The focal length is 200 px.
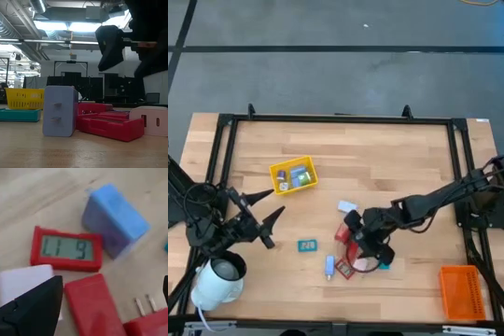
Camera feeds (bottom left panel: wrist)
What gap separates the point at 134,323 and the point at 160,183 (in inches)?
7.74

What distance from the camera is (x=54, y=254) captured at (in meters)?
0.17

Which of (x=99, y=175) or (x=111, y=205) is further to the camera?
(x=99, y=175)

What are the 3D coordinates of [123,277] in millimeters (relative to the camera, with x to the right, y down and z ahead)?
(38, 24, 187)

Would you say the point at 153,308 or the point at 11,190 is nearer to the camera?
the point at 153,308

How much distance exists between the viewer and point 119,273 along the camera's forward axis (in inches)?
7.38

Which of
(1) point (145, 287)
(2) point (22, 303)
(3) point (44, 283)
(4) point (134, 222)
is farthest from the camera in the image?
(1) point (145, 287)

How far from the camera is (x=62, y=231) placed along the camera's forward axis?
193 mm

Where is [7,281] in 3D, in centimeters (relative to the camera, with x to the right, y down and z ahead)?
(-5.3, 2.1, 14.0)

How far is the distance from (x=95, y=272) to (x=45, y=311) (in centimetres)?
10.4

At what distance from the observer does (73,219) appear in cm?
20.3

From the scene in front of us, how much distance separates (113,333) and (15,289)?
0.263 ft

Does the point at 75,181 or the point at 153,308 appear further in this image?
the point at 75,181

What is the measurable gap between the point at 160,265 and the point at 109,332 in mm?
94

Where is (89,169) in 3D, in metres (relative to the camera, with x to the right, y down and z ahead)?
(0.007, -0.102, 0.238)

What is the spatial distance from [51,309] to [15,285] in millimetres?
62

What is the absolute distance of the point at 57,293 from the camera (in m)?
0.10

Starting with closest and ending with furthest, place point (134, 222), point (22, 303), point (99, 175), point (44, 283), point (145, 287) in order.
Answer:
point (22, 303) → point (44, 283) → point (134, 222) → point (145, 287) → point (99, 175)

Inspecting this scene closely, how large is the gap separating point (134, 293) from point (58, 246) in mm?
83

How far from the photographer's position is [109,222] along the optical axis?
165mm

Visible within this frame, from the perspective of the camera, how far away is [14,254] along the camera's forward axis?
6.86 inches

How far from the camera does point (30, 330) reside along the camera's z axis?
2.71 inches

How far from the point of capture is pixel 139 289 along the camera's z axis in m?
0.18
